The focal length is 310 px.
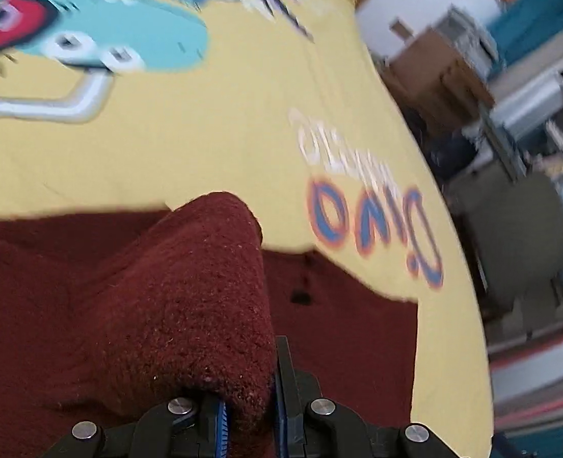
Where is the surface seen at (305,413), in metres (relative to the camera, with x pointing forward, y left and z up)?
(0.068, -0.007, -0.046)

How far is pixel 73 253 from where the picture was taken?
205 mm

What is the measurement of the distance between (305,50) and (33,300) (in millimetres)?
804

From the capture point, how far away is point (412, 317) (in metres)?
0.416

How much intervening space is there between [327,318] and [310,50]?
71.5cm

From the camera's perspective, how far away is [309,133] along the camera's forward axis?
50.2 cm

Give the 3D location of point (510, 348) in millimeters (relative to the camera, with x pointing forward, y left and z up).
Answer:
(1430, -1430, -658)

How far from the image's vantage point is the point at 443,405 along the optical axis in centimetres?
39.9

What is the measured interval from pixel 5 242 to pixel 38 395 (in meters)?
0.123

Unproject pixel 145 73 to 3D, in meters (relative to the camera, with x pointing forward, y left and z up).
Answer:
(0.365, 0.179, 0.221)

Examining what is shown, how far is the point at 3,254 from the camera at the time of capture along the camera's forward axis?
0.557 feet

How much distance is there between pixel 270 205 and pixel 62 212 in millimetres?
228

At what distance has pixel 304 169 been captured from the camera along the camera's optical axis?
17.32 inches

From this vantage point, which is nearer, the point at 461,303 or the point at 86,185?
the point at 86,185

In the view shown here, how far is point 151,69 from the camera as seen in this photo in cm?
37.5

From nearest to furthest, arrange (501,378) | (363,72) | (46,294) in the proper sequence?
(46,294) → (363,72) → (501,378)

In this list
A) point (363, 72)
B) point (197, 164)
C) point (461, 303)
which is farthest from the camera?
point (363, 72)

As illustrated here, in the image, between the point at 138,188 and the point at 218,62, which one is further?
the point at 218,62

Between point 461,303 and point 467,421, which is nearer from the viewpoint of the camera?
point 467,421

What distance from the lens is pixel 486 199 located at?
109.6 cm

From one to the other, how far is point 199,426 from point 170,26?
2.001 ft

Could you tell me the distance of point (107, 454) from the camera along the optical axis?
4.9 centimetres

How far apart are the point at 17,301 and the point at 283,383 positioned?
20.7 cm
